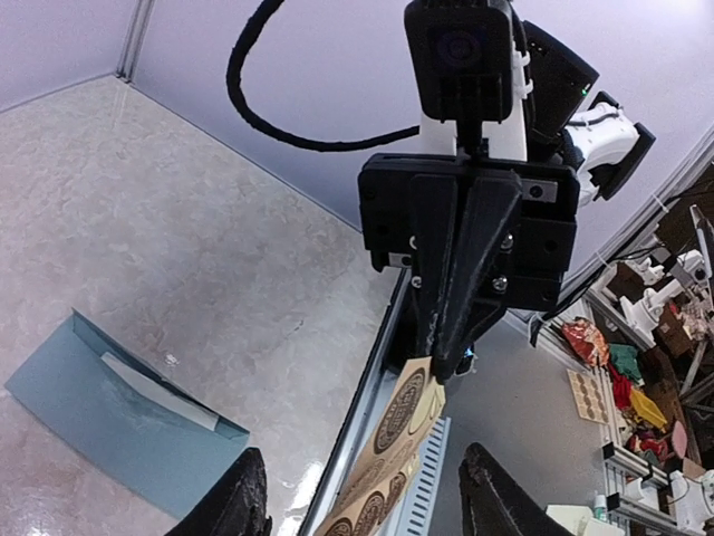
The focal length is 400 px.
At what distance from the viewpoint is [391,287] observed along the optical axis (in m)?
0.616

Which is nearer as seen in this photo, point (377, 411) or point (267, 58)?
point (377, 411)

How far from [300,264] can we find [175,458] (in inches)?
12.55

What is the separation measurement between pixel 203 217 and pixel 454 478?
0.473 metres

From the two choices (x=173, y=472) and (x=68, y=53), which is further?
(x=68, y=53)

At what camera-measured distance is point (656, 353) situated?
102.90 inches

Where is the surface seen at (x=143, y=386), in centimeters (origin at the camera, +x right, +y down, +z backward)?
(-20.2, 11.1, -32.2)

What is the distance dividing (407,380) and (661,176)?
2.230ft

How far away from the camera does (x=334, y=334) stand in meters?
0.495

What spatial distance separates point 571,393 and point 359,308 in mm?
473

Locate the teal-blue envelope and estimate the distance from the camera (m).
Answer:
[112, 419], 0.287 m

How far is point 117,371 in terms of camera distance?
1.043 ft

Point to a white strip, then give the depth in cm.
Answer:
(155, 391), 32.5 cm

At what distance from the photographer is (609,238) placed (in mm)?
615

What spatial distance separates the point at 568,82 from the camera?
18.7cm

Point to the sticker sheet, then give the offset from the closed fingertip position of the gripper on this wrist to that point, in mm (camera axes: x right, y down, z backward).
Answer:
(402,430), offset (11, -5, -10)

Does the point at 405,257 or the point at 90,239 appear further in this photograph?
the point at 90,239

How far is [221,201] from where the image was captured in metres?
0.553

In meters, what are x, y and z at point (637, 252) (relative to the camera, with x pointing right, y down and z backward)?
(0.510, -0.029, -0.596)

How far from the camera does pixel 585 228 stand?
2.040 ft
